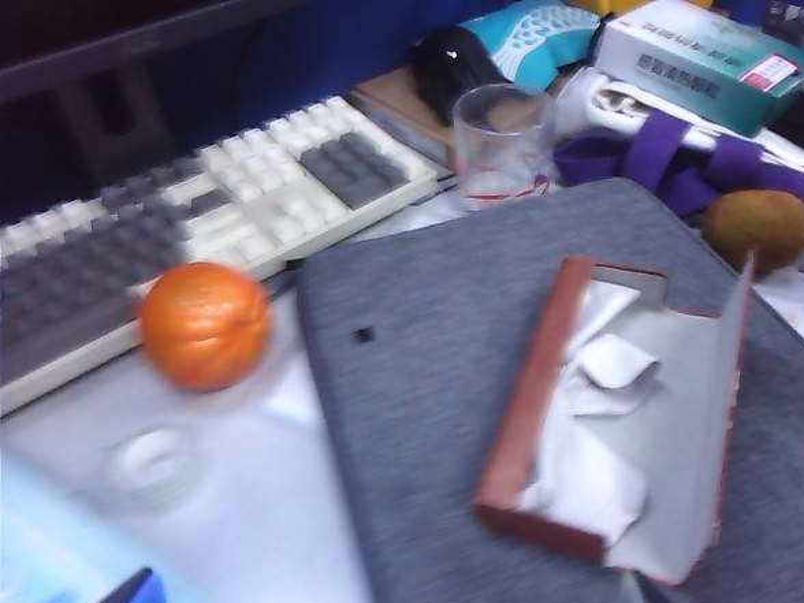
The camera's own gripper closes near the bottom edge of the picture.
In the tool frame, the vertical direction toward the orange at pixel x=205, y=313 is down.
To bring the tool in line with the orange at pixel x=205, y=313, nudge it left.
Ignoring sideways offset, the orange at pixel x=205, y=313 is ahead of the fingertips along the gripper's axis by 250 mm.
